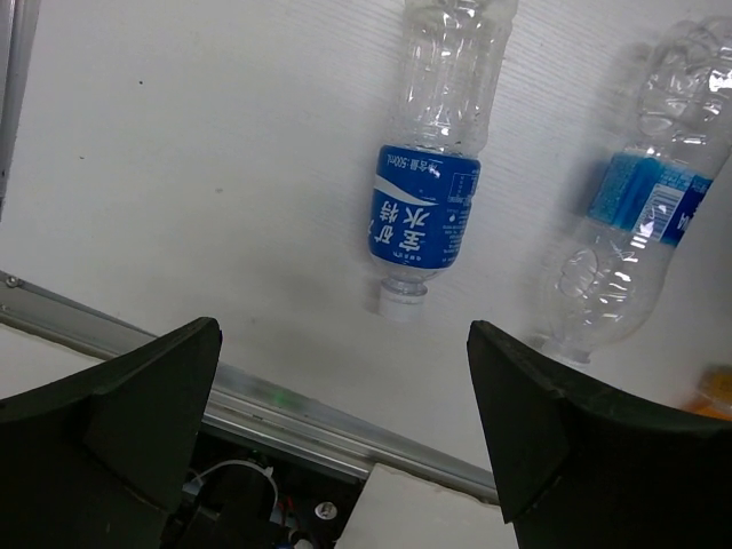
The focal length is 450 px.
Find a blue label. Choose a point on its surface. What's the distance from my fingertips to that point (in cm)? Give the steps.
Where the fingertips would meet: at (341, 329), depth ≈ 14.9 cm
Blue label: at (423, 189), depth ≈ 26.1 cm
Forward = object depth - fingertip depth = 26.1 - 14.9 = 11.2 cm
Right of the fingertips ≈ 4.4 cm
Down from the fingertips ≈ -6.9 cm
Distance = √(forward² + right² + down²) = √(11.2² + 4.4² + (-6.9)²) = 13.9 cm
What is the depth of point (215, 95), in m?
0.31
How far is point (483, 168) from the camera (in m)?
0.32
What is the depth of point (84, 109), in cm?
32.2
